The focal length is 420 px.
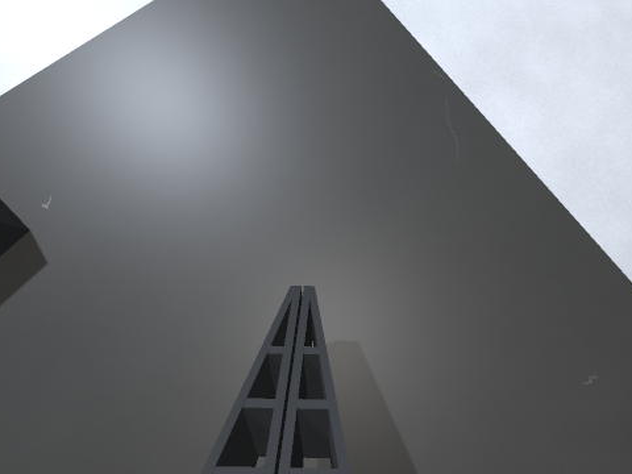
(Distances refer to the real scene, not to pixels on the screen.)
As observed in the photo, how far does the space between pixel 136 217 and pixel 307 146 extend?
0.055m

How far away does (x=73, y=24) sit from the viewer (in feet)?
0.459

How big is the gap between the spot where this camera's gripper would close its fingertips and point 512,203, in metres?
0.071

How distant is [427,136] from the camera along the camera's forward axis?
0.128 meters

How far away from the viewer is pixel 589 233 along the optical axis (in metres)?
0.122

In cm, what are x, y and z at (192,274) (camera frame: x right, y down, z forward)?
(-3.5, 1.1, 12.3)

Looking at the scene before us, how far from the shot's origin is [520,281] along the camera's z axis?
0.391 feet

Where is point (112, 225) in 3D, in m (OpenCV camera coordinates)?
(-0.059, -0.003, 0.126)

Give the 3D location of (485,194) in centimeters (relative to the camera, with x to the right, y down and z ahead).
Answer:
(5.2, -1.3, 12.4)

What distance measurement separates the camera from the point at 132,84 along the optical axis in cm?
13.4

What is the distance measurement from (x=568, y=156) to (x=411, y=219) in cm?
5.5

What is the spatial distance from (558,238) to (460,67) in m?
0.063

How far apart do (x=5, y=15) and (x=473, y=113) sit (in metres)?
0.152

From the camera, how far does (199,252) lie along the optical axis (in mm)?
124

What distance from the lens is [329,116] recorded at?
0.130 metres

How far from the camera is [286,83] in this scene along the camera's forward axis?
13.3 cm

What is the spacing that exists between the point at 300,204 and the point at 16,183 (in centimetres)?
8.4

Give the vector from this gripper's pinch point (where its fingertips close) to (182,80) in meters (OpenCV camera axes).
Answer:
(-0.039, -0.066, 0.030)

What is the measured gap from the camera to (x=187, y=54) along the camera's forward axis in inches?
5.34

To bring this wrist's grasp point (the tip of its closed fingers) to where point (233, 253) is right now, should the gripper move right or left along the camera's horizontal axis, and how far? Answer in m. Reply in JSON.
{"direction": "left", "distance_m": 0.021}

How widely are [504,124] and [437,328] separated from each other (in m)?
0.068
